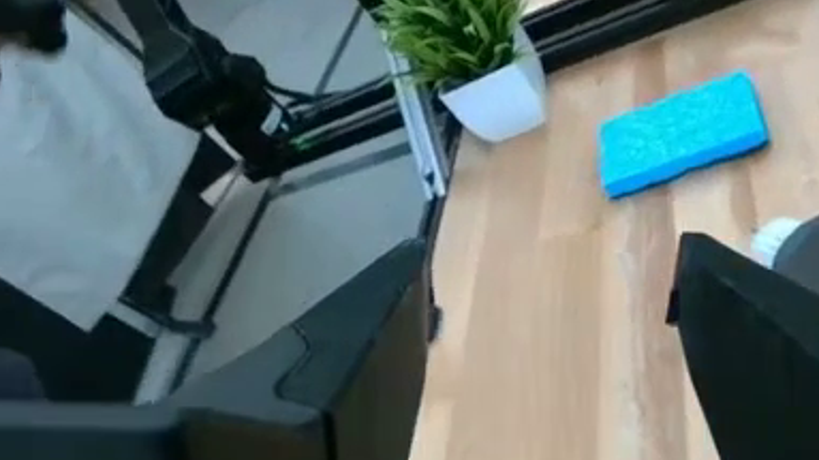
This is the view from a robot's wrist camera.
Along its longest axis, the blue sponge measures 0.103 m.
